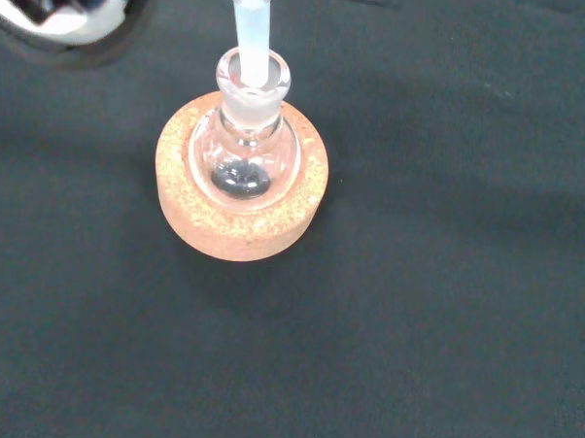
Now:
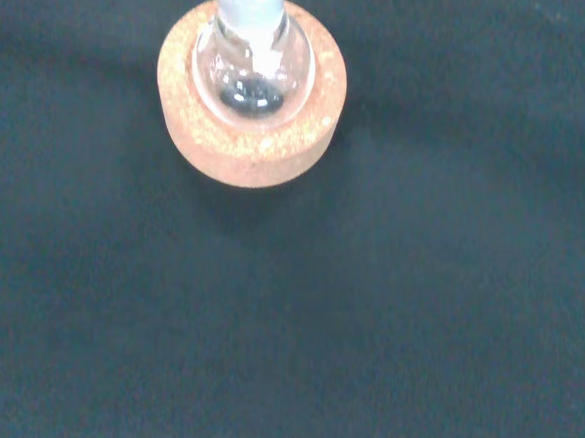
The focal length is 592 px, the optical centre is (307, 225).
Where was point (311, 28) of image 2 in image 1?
[293, 117]
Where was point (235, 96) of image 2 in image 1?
[228, 181]
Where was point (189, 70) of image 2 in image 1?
[184, 159]
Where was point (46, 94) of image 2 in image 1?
[45, 184]
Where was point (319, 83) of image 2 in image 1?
[304, 165]
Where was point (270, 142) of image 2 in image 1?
[263, 221]
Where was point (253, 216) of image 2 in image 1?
[246, 288]
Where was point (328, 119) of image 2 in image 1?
[314, 198]
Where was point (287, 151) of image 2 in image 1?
[279, 228]
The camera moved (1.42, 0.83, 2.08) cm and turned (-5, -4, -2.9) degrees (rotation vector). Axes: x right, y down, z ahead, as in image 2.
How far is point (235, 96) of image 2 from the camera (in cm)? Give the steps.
Match in image 1: (228, 181)
Lens distortion: small
Corrected for the turn = (228, 181) rotated by (5, 4, 2.9) degrees = (273, 126)
Parallax in x = 273 - 235 = 38 px
Pixels from centre = 273 - 307 = -34 px
Depth = (focal length · move right - pixels from centre · move ahead) / parallax = (592 · 1.42 - (-34) · 2.08) / 38 = (840.64 - (-70.72)) / 38 = 911.36 / 38 = 24.0 cm
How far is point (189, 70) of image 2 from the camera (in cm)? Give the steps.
Match in image 1: (184, 159)
Lens distortion: small
Corrected for the turn = (184, 159) rotated by (5, 4, 2.9) degrees = (230, 102)
Parallax in x = 230 - 189 = 41 px
Pixels from centre = 230 - 307 = -77 px
Depth = (focal length · move right - pixels from centre · move ahead) / parallax = (592 · 1.42 - (-77) · 2.08) / 41 = (840.64 - (-160.16)) / 41 = 1000.8 / 41 = 24.4 cm
